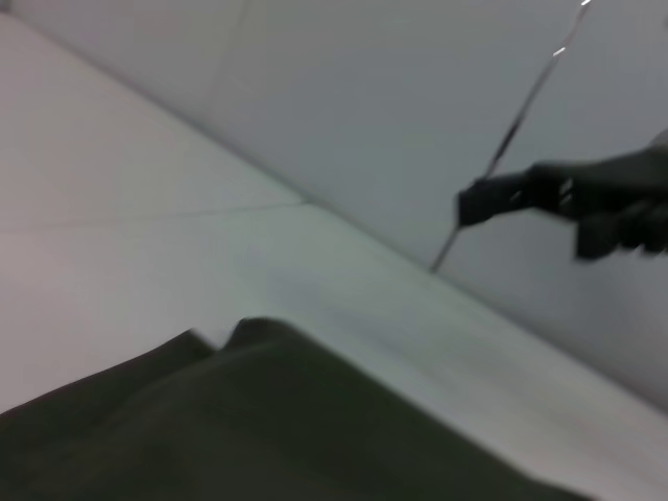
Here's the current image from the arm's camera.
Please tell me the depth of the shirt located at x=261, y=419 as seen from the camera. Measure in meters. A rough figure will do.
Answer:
0.32
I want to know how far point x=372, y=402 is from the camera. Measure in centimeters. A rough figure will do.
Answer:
38
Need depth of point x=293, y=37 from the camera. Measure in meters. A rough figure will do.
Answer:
0.75
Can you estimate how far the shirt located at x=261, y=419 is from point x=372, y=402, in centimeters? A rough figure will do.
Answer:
9
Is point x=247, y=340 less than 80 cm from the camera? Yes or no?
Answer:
yes
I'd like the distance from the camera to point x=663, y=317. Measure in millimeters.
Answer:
649
